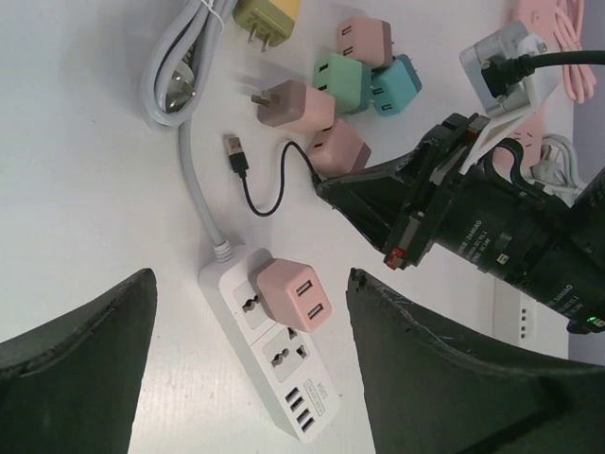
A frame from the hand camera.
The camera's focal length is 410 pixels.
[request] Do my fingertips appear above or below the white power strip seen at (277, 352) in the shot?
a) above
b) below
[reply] a) above
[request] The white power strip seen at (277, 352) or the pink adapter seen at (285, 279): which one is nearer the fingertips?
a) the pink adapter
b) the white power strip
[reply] a) the pink adapter
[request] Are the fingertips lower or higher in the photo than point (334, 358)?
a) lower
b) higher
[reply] b) higher
